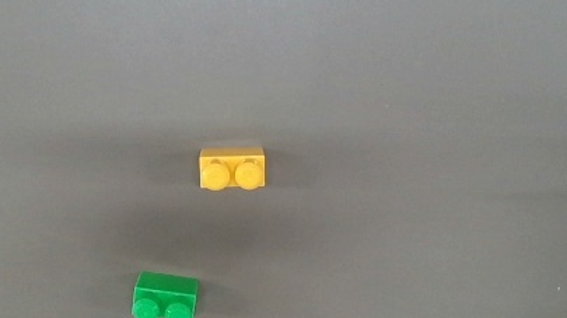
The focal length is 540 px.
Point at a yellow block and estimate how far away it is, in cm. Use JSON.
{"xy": [227, 168], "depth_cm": 51.2}
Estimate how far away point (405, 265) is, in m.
0.57
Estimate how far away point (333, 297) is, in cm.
57.9
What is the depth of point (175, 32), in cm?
52.7
